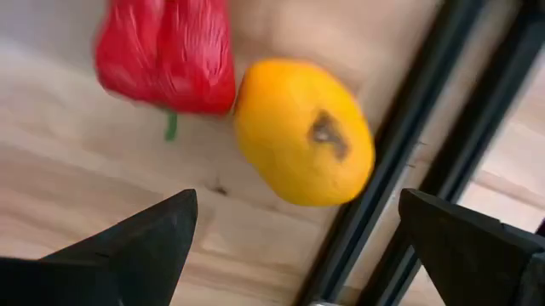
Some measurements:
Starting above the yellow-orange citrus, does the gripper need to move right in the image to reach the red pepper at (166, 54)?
no
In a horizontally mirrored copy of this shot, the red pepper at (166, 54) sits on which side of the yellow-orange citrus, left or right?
right
